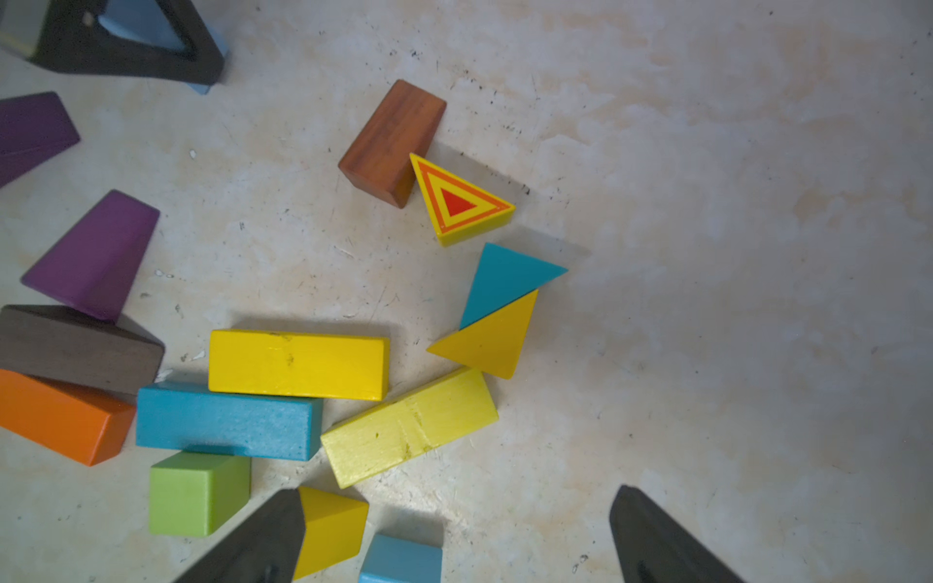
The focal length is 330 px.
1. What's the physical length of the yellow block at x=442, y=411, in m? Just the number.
0.087
